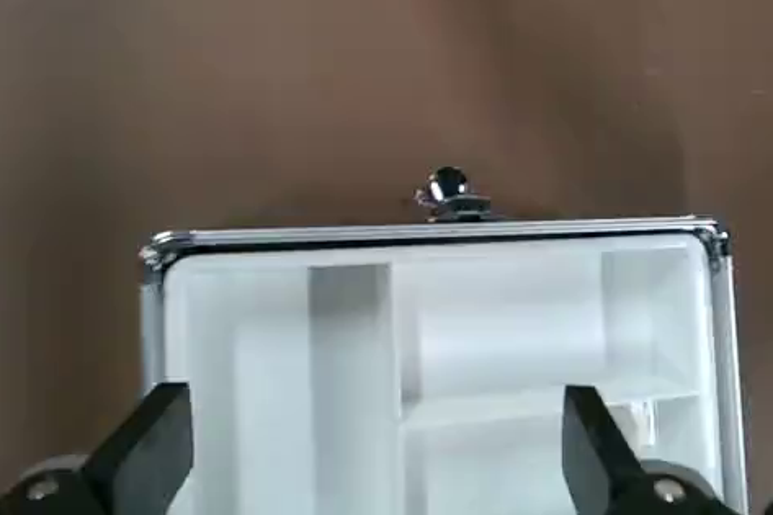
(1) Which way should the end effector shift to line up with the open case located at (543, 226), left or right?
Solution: Right.
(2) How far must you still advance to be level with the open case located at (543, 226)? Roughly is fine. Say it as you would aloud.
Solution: Twelve centimetres.
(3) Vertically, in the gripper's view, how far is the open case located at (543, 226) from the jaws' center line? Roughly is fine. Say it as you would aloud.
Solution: Up by two centimetres.
